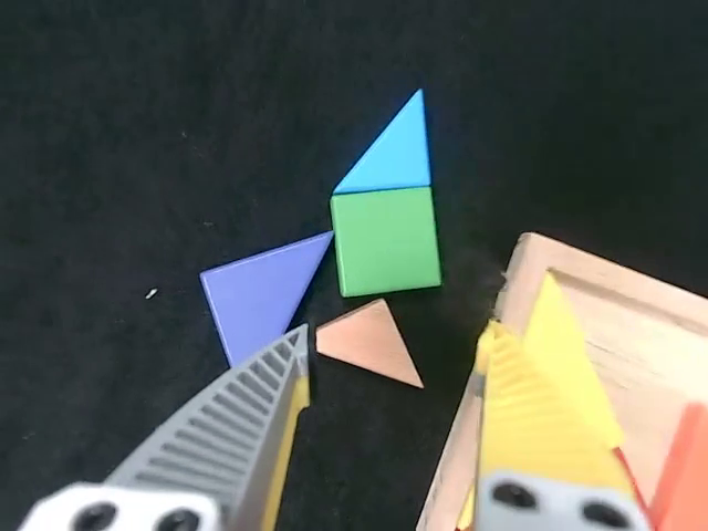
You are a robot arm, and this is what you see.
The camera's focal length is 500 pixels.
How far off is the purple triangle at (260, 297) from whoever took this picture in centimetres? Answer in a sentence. I'd estimate 16.3 centimeters.
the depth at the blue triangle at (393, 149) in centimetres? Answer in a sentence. It's about 16.6 centimeters away.
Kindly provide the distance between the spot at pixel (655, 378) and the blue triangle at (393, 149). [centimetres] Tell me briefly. approx 12.5 centimeters
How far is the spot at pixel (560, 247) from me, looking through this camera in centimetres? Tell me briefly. 17.3 centimeters, roughly.
